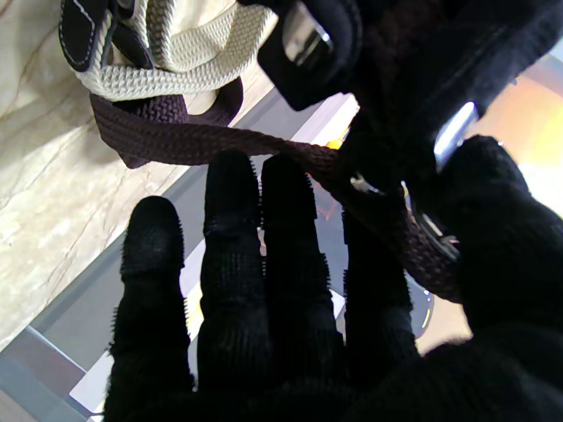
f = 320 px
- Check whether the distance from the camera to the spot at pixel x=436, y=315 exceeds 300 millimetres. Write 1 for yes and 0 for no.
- 1
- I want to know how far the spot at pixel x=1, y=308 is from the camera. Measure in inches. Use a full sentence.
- Seen from the camera, the spot at pixel x=1, y=308 lies at a depth of 11.6 inches.
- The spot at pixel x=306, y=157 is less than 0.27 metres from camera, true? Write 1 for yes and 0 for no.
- 1
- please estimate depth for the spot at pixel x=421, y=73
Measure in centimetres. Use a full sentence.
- The spot at pixel x=421, y=73 appears at a camera distance of 6.3 centimetres.
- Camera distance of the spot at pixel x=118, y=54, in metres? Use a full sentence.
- The estimated depth of the spot at pixel x=118, y=54 from the camera is 0.193 metres.
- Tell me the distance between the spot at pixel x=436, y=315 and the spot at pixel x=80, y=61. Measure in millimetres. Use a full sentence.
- A straight line from the spot at pixel x=436, y=315 to the spot at pixel x=80, y=61 would be 461 millimetres long.
